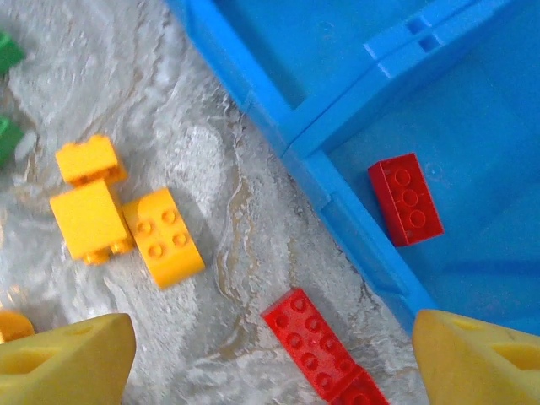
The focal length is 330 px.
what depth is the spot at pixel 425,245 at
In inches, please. 10.2
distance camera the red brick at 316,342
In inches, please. 8.3
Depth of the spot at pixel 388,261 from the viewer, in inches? 7.6
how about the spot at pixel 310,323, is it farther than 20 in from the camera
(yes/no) No.
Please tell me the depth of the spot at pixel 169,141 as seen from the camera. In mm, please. 240
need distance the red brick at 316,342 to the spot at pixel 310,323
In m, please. 0.013
